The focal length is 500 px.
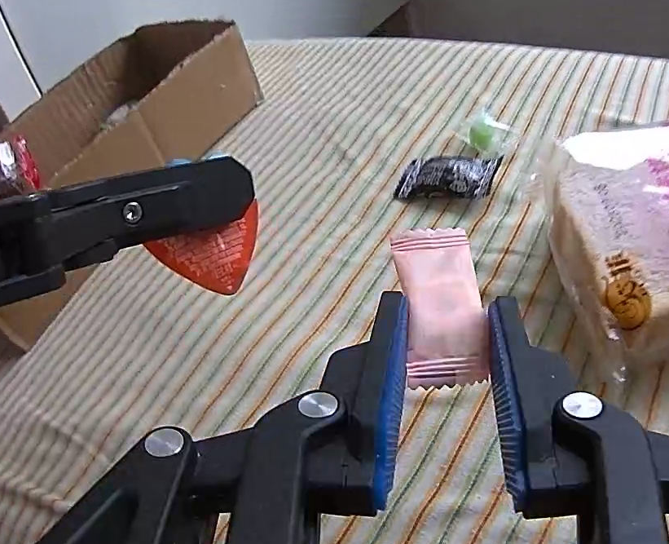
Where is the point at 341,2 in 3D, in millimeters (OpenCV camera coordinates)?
(-2, -370, 627)

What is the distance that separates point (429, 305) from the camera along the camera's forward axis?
0.401 ft

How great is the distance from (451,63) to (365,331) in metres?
0.21

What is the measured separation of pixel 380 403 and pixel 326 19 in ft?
2.12

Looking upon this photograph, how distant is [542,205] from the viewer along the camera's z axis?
210 mm

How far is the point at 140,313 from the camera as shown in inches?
9.60

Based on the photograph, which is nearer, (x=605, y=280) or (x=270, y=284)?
(x=605, y=280)

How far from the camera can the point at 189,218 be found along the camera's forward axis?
0.439 feet

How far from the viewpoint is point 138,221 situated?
4.80 inches

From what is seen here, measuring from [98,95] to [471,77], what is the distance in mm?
322

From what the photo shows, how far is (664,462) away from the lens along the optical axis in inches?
2.50

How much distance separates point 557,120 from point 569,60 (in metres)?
0.07

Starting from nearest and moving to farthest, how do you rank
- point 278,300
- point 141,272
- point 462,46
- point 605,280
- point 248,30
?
point 605,280, point 278,300, point 141,272, point 462,46, point 248,30

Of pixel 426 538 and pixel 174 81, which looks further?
pixel 174 81

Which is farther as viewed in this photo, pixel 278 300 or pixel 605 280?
pixel 278 300

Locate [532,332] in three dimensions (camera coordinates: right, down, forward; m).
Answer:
(0.072, 0.024, 0.175)

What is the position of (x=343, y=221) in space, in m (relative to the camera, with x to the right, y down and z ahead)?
(0.004, -0.025, 0.245)

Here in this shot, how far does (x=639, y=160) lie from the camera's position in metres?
0.15

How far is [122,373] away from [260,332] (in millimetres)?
74

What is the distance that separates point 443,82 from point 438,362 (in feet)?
0.76

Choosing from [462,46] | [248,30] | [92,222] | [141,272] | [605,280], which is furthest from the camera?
[248,30]

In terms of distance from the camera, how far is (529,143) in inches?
9.39

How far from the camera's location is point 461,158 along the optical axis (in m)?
0.23
